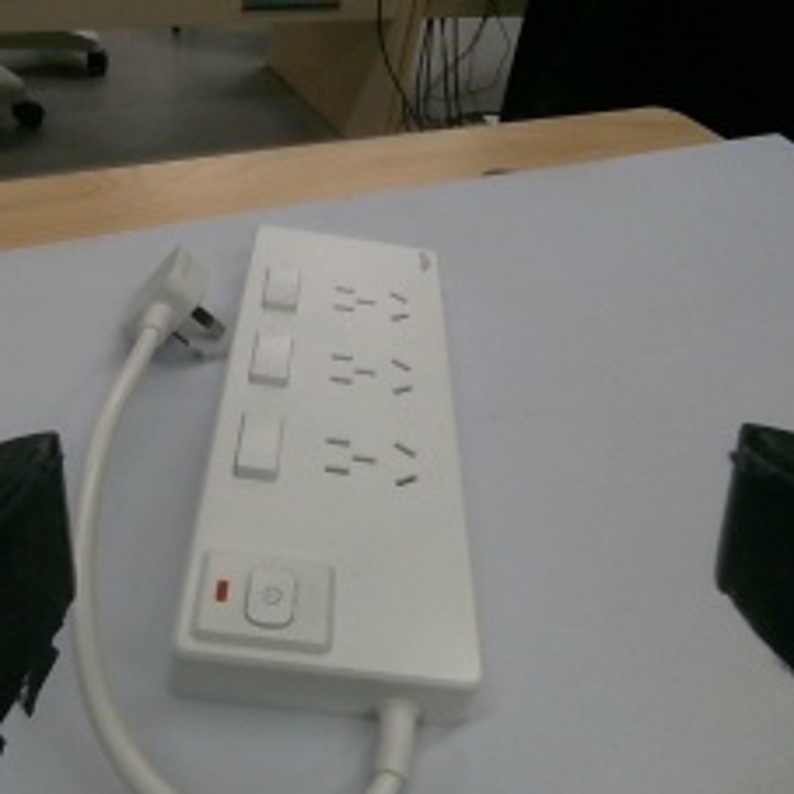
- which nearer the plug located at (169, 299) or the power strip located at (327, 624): power strip
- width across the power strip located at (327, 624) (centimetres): 8.4
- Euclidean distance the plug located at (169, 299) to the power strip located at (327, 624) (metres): 0.143
